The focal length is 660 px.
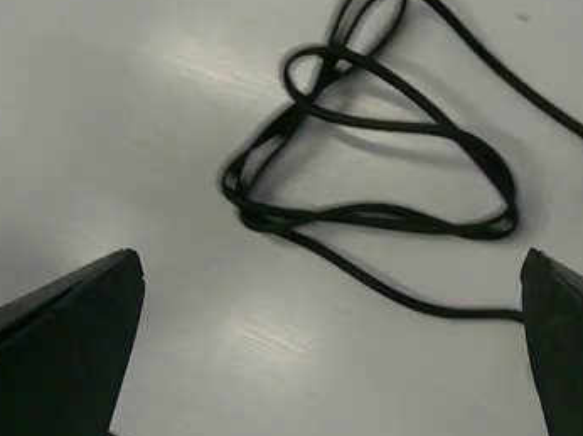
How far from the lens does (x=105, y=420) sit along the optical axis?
0.445 feet

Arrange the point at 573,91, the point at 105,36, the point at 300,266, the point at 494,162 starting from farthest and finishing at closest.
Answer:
the point at 105,36
the point at 300,266
the point at 573,91
the point at 494,162

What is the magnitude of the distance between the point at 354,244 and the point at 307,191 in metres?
0.05

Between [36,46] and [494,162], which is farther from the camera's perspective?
[36,46]

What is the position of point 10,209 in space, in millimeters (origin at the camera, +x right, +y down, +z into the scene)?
(-196, -7, 482)

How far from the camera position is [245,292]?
429 millimetres

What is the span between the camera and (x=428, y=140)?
1.314 ft

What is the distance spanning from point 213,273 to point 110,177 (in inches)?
3.93

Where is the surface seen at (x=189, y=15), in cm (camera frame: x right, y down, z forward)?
(-6.9, -13.8, 45.2)

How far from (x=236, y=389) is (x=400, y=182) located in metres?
0.17

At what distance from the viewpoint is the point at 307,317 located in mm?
416

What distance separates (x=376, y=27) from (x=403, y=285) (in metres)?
0.16

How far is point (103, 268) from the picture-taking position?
0.443 feet

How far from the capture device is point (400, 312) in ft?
1.31

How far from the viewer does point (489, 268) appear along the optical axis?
15.20 inches

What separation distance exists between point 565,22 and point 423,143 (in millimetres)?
113

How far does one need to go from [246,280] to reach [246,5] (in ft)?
0.60

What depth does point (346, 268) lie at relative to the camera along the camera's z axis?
0.40m

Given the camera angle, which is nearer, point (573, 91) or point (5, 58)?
point (573, 91)

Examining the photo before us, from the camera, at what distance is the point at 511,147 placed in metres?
0.39

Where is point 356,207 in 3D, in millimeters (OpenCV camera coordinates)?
(39, -6, 392)

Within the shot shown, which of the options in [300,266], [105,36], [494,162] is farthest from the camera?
[105,36]

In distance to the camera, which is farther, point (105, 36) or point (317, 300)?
point (105, 36)
